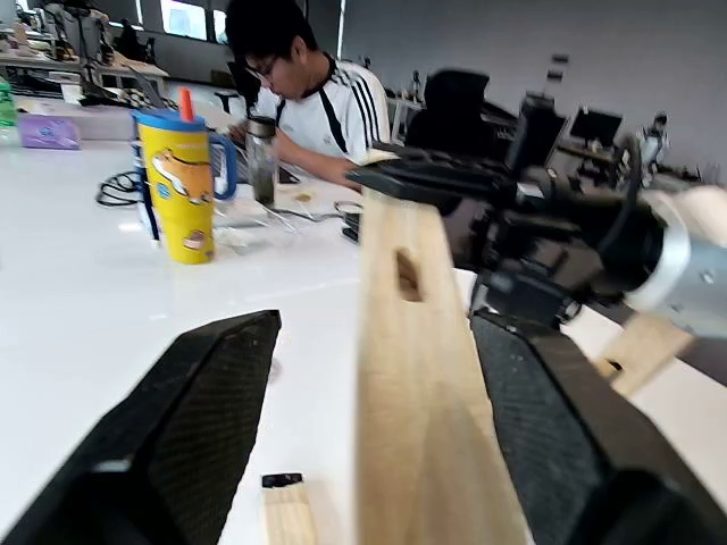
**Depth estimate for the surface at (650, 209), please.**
Around 21.6 cm.

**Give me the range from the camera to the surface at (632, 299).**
Around 23.3 cm.

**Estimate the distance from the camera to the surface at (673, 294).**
Around 21.1 cm.

